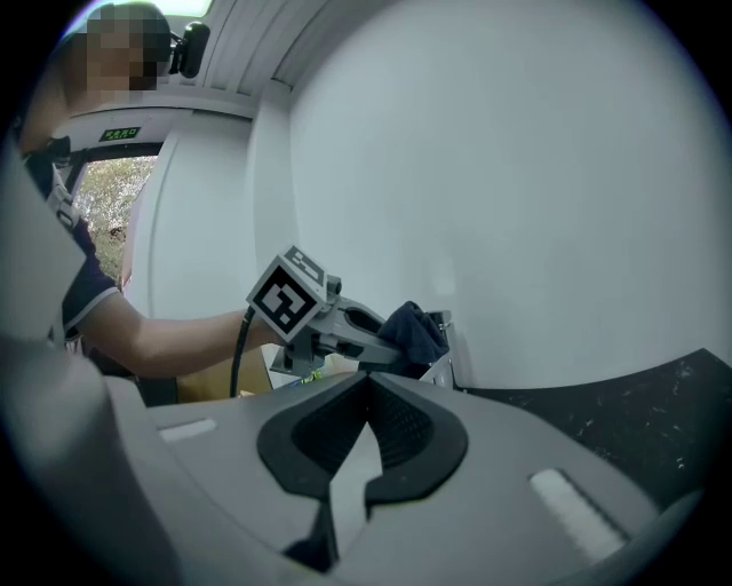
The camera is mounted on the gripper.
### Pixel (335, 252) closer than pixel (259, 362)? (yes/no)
Yes

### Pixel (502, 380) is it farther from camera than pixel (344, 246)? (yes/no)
No

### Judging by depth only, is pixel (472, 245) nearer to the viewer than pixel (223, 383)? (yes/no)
Yes

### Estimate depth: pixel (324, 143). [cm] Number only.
56.8

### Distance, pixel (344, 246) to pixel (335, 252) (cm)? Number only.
4.6

